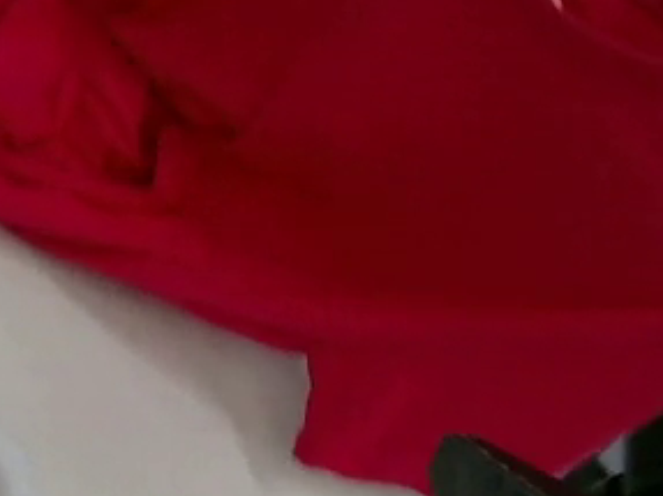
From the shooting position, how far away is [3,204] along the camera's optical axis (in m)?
0.506

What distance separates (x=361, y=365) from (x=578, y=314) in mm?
124

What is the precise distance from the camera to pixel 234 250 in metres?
0.537

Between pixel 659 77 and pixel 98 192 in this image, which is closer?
pixel 659 77

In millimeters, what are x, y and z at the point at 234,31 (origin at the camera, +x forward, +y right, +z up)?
(533, -57, 125)

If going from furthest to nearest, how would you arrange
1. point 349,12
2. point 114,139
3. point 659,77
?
1. point 114,139
2. point 349,12
3. point 659,77

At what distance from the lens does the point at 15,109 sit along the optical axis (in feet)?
1.686

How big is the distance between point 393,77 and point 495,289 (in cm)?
11.9

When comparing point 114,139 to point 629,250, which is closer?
point 629,250

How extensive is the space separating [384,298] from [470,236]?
6.0 cm

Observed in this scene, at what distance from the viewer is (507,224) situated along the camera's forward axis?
1.523 ft

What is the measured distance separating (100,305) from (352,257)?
154mm

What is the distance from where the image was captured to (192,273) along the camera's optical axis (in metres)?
0.529

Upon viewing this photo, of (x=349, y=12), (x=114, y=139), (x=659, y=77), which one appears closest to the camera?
(x=659, y=77)

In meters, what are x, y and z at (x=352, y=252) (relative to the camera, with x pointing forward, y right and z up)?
(0.512, 0.010, -0.003)

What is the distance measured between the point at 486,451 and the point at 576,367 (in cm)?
35.0

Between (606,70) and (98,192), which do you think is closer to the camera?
(606,70)

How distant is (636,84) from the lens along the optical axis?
1.361 ft

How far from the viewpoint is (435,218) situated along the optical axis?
48.3cm

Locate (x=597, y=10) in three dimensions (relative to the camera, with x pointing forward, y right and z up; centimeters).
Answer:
(42.0, 11.2, 10.1)

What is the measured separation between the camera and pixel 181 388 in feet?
1.742

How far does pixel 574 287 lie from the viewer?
454mm

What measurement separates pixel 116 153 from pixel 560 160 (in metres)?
0.262
